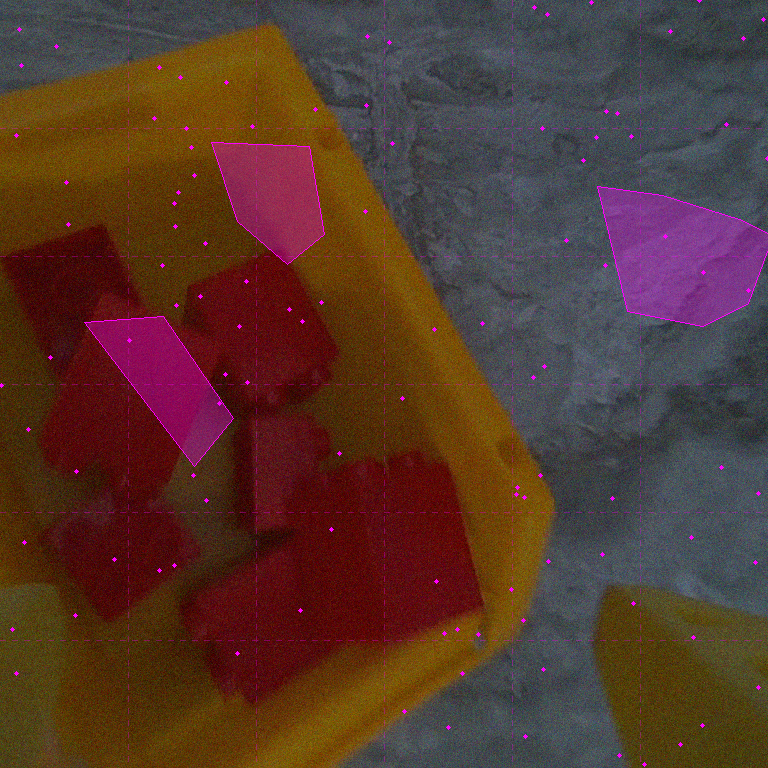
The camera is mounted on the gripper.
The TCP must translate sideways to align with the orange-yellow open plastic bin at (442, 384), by 2.7cm to the right.
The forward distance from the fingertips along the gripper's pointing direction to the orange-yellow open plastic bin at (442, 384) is 6.7cm.
